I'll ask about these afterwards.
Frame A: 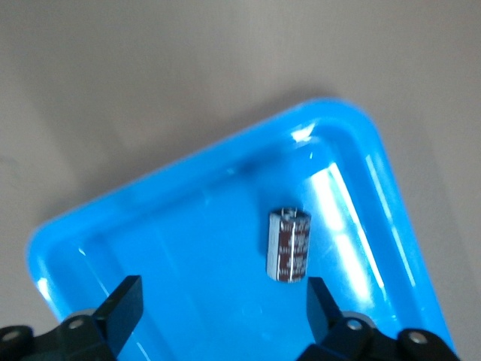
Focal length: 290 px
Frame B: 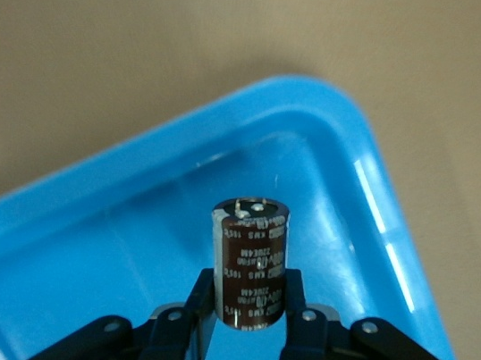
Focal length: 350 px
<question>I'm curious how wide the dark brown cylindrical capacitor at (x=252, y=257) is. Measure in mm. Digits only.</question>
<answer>27</answer>
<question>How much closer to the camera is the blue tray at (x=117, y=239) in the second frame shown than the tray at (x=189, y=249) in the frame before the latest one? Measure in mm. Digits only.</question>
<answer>55</answer>
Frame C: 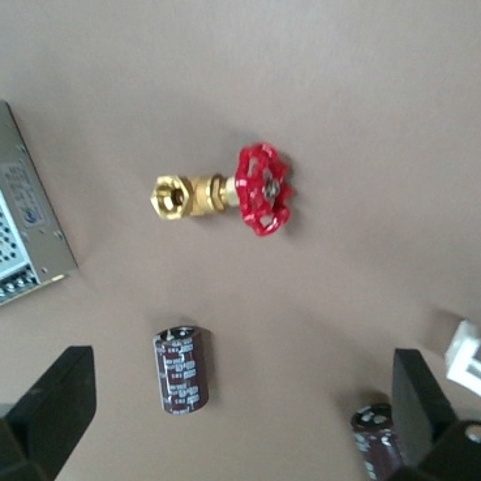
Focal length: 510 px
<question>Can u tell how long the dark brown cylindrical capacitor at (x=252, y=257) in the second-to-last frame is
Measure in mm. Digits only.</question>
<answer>52</answer>
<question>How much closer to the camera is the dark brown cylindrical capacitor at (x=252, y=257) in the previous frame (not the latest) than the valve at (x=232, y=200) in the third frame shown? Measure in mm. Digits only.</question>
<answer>156</answer>
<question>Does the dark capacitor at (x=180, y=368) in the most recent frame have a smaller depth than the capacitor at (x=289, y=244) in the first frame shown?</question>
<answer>no</answer>
